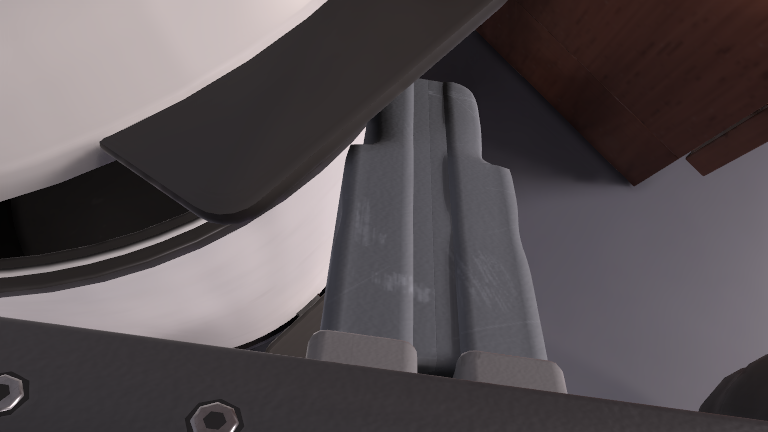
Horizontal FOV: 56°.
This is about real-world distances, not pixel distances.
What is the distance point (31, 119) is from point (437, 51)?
6.4 centimetres

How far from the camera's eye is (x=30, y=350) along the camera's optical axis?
0.209 ft

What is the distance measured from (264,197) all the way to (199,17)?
0.100 ft

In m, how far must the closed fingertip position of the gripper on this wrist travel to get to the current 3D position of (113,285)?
0.095

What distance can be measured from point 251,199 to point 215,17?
0.030 metres

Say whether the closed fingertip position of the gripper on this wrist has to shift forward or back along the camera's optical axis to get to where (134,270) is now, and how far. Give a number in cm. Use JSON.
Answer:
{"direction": "forward", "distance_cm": 2.3}

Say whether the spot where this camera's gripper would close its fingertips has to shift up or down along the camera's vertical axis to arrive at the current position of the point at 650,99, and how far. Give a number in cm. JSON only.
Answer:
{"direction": "up", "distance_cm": 6.0}

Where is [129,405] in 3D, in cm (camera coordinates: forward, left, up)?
(6.1, 2.1, -1.6)

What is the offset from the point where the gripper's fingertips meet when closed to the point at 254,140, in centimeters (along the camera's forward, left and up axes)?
(-4.0, 2.7, -0.5)

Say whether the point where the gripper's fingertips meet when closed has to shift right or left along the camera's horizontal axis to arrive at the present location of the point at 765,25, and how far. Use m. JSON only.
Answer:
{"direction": "right", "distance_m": 0.188}

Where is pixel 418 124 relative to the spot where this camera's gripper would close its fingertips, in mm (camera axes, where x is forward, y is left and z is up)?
(-24, 0, 0)

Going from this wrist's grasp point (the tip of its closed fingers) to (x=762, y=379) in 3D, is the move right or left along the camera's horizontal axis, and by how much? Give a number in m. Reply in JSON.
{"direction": "right", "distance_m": 0.185}

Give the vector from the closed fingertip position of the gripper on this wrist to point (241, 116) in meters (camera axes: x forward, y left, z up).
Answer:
(-0.038, 0.029, -0.001)

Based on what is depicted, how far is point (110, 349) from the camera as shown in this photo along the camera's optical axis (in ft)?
0.214

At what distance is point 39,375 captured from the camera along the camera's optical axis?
0.203ft

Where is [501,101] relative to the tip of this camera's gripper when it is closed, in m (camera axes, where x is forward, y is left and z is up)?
(0.420, -0.086, 0.074)

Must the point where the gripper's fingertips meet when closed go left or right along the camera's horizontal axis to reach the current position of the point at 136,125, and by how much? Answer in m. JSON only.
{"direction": "left", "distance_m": 0.046}

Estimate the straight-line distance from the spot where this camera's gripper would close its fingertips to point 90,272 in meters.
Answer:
0.083

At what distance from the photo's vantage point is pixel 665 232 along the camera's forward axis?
1.841ft

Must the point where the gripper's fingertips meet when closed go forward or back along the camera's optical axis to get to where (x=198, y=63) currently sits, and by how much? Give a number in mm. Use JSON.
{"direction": "back", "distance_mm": 38}
